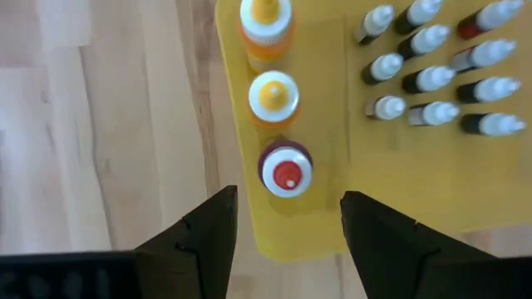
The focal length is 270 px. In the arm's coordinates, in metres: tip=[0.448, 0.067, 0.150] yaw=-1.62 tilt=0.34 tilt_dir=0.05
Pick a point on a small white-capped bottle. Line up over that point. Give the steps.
Small white-capped bottle: at (429, 79)
Going straight down, the gripper lands at: (289, 187)
Offset right in the picture ≈ 0.106 m
Offset up in the picture ≈ 0.072 m
Picture right, in the arm's axes = (cos(yaw), sin(yaw)) = (cos(-1.62), sin(-1.62)) = (-0.049, -0.999)
Picture up, in the arm's axes = (-sin(yaw), cos(yaw)) = (0.999, -0.049)
Move = offset right × picture right + offset up × picture up = 0.106 × (-0.049, -0.999) + 0.072 × (0.999, -0.049) = (0.067, -0.109) m
New position = tip + move = (0.448, 0.067) + (0.067, -0.109) = (0.515, -0.042) m
Distance to move = √(0.067² + (-0.109)²) = 0.128 m
Already lined up (within 0.02 m)? 0.128 ≥ 0.02, so no
